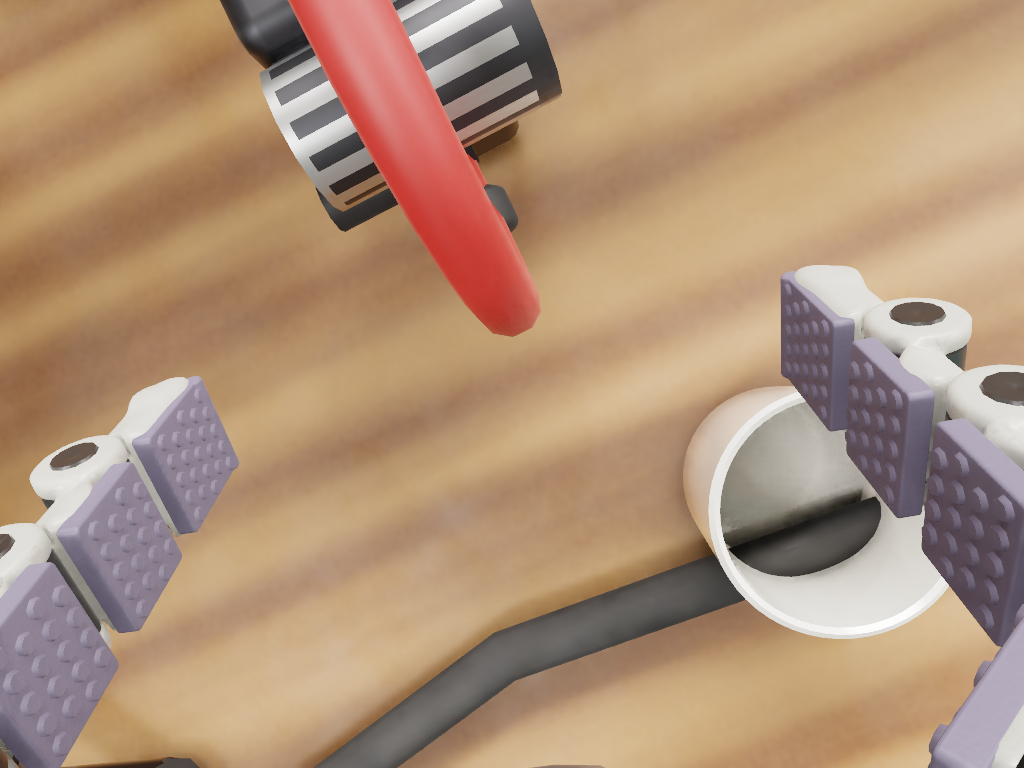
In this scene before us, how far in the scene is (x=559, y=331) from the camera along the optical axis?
14.04 inches

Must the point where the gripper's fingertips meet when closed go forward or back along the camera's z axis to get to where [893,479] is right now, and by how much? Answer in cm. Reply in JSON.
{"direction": "back", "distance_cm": 4.3}

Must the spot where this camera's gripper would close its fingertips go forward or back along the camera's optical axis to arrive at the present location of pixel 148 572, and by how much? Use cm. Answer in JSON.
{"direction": "back", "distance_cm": 2.8}

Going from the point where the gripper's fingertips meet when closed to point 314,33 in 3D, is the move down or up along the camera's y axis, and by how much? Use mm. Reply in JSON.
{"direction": "up", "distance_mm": 64}

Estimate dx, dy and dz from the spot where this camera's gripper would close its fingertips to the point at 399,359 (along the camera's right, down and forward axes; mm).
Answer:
(-52, -10, 215)

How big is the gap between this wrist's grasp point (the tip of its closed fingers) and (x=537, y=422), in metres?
0.211

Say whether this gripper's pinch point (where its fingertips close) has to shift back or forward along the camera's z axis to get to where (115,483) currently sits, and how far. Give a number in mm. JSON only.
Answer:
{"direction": "back", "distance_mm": 32}

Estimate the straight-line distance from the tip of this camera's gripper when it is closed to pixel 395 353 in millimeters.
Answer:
223

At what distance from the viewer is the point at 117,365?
0.381m

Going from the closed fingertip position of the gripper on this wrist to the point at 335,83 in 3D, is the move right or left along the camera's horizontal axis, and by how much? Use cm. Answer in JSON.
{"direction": "left", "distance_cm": 3.0}

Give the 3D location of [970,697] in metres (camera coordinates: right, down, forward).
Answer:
(0.038, 0.026, 0.060)

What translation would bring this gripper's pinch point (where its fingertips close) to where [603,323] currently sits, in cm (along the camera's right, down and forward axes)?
(4.9, -2.7, 20.5)

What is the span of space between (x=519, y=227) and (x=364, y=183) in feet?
0.522

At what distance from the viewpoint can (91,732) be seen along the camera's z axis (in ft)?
1.264

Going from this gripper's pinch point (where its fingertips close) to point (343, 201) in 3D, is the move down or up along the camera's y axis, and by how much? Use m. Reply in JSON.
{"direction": "up", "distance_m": 0.050}

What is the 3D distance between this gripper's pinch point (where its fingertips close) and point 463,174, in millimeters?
42

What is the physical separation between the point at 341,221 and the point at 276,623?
8.49 inches

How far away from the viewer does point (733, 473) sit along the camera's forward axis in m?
0.343

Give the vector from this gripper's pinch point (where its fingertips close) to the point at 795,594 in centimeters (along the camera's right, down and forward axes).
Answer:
(11.8, 8.7, 14.4)

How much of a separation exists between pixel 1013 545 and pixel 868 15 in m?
0.340
